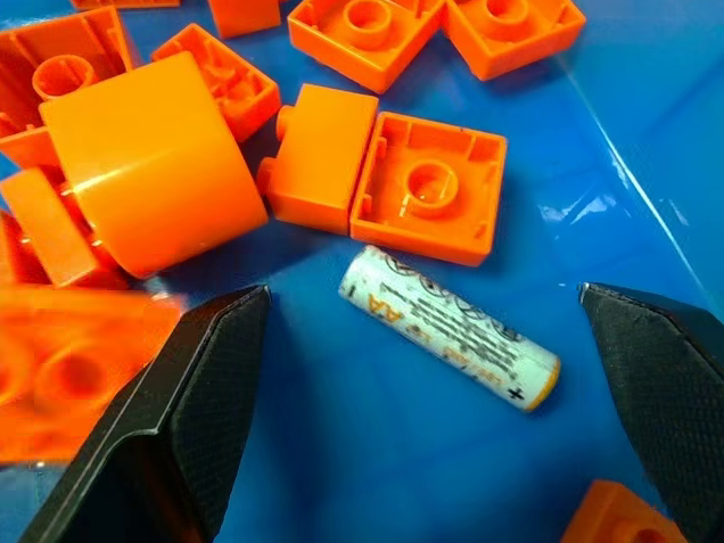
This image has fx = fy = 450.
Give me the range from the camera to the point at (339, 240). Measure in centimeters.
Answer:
11.2 cm
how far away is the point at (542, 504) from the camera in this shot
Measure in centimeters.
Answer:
9.4 cm
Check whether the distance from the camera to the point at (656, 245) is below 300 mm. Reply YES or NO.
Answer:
YES
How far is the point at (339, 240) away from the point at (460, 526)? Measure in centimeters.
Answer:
6.8 cm
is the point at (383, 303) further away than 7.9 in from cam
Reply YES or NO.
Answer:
NO
